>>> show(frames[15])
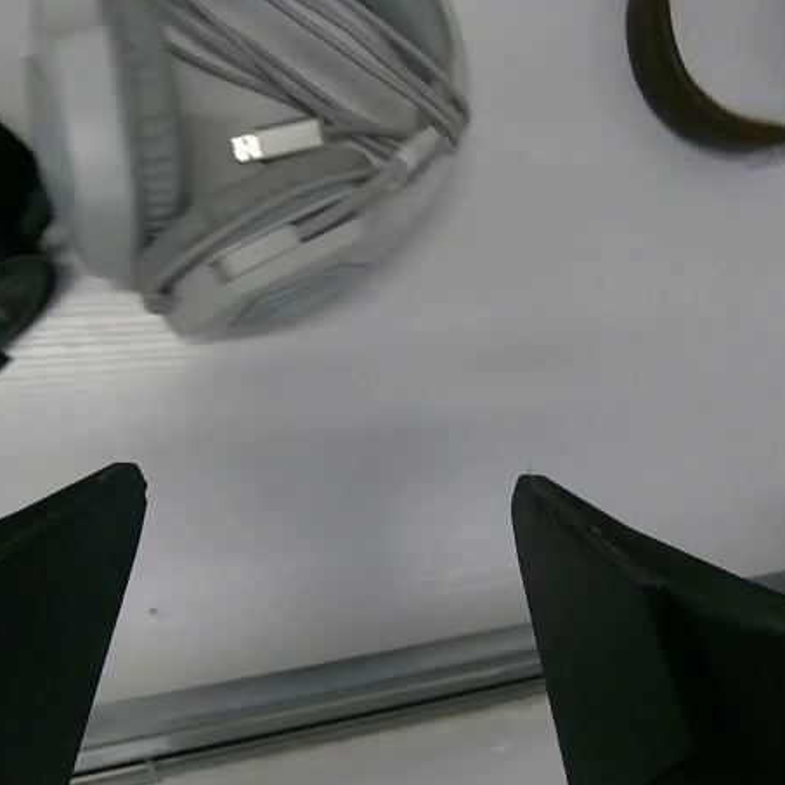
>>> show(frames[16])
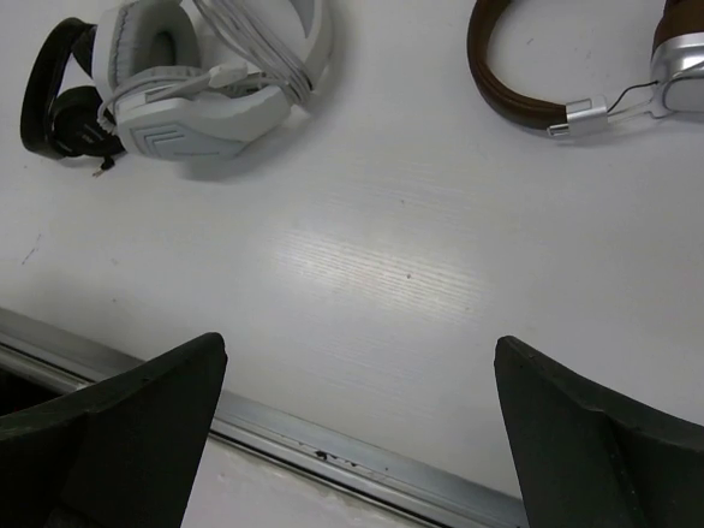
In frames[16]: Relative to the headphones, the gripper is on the right.
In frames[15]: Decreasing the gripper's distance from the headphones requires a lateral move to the left.
